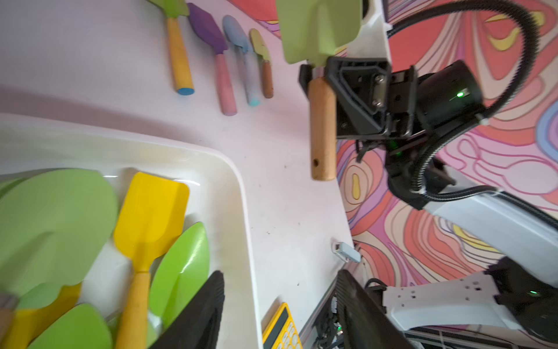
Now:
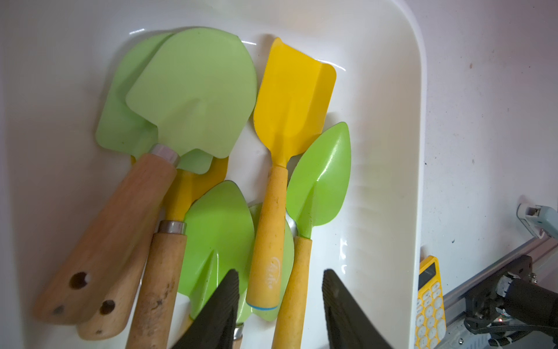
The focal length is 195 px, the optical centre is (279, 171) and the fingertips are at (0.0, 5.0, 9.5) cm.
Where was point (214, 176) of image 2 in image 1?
[63, 303]
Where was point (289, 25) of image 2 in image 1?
[147, 161]
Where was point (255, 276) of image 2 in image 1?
out of view
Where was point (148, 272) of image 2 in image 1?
out of view
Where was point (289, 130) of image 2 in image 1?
[152, 237]
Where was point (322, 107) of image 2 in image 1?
[180, 214]
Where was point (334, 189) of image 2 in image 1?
[198, 275]
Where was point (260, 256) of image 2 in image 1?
out of view
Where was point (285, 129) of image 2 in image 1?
[148, 237]
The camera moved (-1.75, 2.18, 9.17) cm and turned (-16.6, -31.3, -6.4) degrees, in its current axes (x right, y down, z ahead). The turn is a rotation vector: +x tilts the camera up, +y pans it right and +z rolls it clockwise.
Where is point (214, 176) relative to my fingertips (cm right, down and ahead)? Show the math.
In image 1: (63, 303)
Lens distortion: small, but non-square pixels can throw off triangulation
Estimated depth ≈ 15.3 cm
Right of the camera = (x - centre x) · depth / focal length = (214 - 279) · 15.3 / 195 = -5.1 cm
Down from the camera = (y - centre y) · depth / focal length = (176 - 171) · 15.3 / 195 = 0.4 cm
From the fingertips = (right, down, depth) - fingertips = (-5.1, 0.4, 15.3) - (0.0, 5.0, 9.5) = (-5.1, -4.6, 5.8) cm
Between the fingers? no
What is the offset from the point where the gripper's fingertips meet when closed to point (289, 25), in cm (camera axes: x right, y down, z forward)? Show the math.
In image 1: (147, 161)
Lens distortion: small, but non-square pixels can throw off triangulation
Estimated depth ≈ 15.8 cm
Right of the camera ≈ 0.7 cm
Down from the camera ≈ -11.1 cm
From the fingertips = (right, down, depth) - fingertips = (0.7, -11.1, 15.8) - (0.0, 5.0, 9.5) = (0.7, -16.1, 6.3) cm
Between the fingers? no
